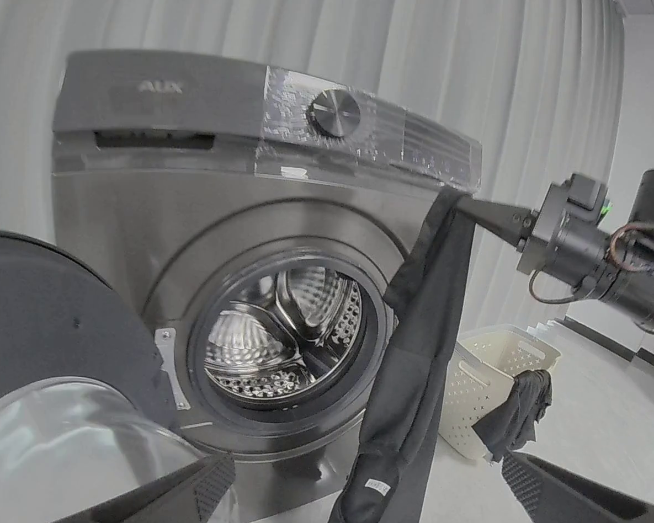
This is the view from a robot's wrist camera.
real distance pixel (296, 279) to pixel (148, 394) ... 49.3 cm
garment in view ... Yes
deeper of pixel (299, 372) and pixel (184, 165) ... Pixel (299, 372)
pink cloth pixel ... Pink cloth not found
